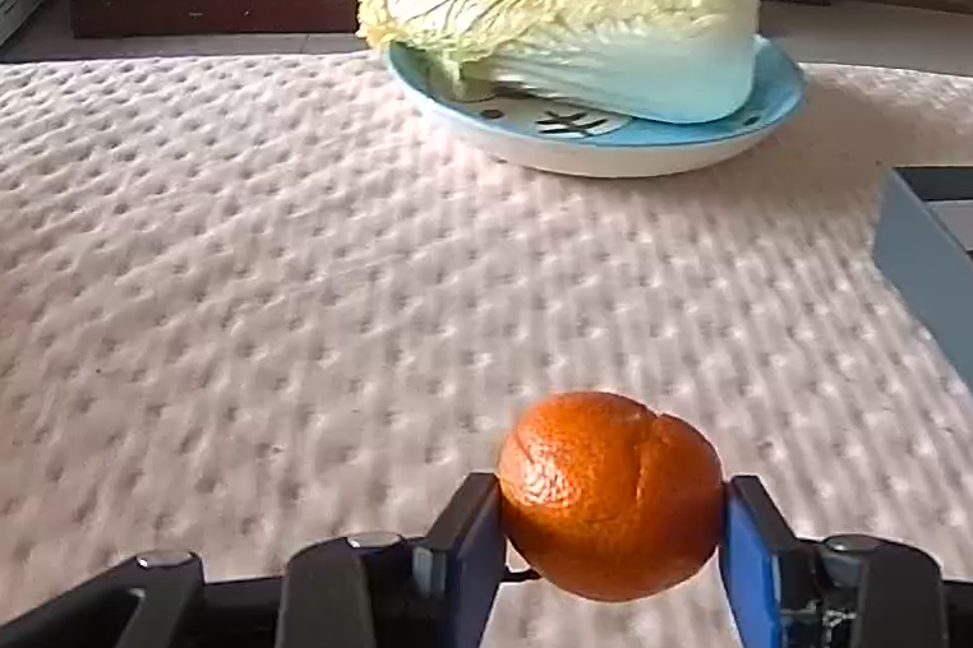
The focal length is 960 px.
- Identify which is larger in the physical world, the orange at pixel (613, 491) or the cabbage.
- The cabbage.
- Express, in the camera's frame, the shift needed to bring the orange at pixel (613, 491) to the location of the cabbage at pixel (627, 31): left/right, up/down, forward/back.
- 0.6cm right; 14.2cm up; 28.5cm forward.
